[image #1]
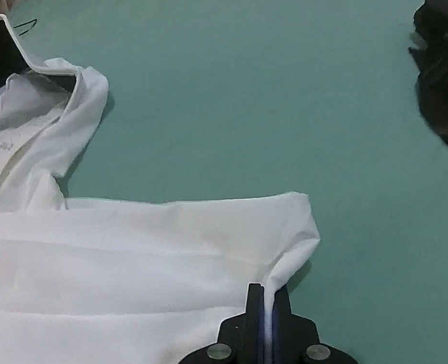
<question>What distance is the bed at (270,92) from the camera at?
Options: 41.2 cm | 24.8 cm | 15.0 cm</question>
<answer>24.8 cm</answer>
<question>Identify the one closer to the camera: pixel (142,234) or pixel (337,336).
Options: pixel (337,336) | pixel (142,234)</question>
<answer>pixel (337,336)</answer>
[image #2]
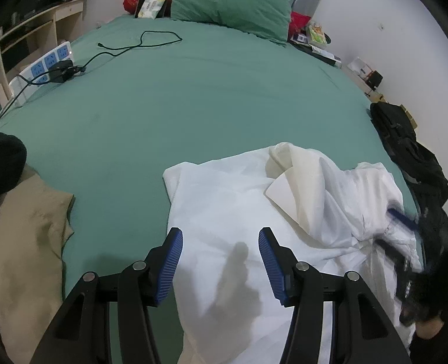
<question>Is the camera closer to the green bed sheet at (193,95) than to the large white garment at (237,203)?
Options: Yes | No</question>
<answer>No</answer>
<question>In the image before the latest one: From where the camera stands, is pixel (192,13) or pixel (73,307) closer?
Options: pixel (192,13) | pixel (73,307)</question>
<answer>pixel (73,307)</answer>
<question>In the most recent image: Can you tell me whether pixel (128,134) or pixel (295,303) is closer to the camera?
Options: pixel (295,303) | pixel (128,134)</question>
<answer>pixel (295,303)</answer>
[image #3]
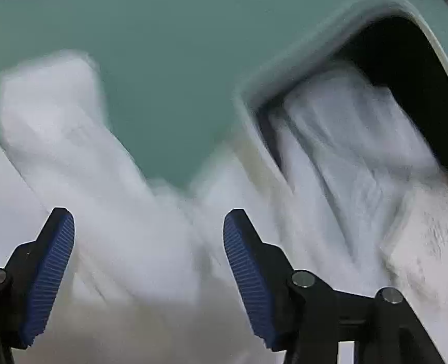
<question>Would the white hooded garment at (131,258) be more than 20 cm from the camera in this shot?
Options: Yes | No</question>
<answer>No</answer>
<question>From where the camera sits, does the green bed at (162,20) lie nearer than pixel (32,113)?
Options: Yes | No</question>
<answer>No</answer>
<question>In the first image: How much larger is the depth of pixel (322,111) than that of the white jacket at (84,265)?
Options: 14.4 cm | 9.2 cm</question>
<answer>9.2 cm</answer>
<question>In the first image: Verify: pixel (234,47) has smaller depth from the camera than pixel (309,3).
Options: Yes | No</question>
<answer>Yes</answer>
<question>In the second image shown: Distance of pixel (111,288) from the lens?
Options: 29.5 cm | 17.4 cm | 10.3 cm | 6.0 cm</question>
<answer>6.0 cm</answer>
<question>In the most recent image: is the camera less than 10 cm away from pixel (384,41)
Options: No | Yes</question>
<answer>No</answer>
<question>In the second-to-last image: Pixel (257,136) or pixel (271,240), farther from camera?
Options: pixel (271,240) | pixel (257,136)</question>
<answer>pixel (257,136)</answer>
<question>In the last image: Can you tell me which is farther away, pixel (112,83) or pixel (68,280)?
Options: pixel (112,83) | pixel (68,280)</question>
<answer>pixel (112,83)</answer>
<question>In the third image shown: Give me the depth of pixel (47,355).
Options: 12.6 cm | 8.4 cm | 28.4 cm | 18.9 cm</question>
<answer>12.6 cm</answer>
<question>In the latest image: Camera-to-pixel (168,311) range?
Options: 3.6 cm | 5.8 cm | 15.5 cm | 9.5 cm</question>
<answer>15.5 cm</answer>
